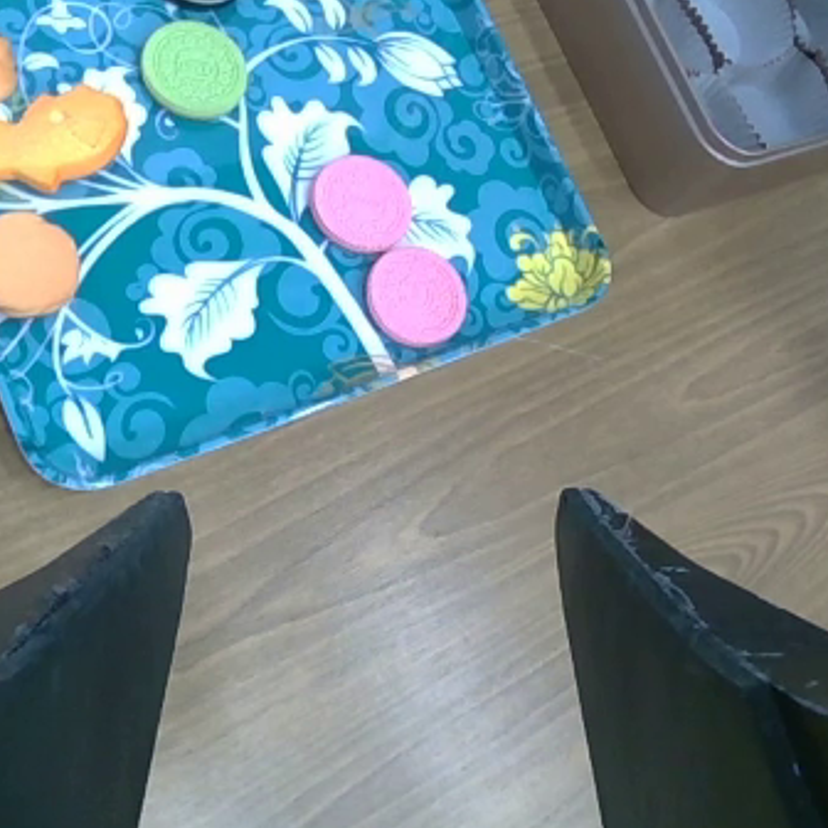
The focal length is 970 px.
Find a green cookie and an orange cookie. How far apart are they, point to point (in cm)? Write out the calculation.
Green cookie: pixel (193, 70), depth ≈ 40.0 cm
Orange cookie: pixel (67, 134), depth ≈ 36.6 cm
Offset across the image ≈ 5.5 cm
Depth offset = 40.0 - 36.6 = 3.4 cm
Total distance = √(offset across the image² + depth offset²) = √(5.5² + 3.4²) = 6.5 cm
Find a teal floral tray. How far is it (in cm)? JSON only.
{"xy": [215, 324], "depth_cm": 37.8}
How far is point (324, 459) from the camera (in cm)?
38.1
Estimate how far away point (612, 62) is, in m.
0.46
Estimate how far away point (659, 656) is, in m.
0.10
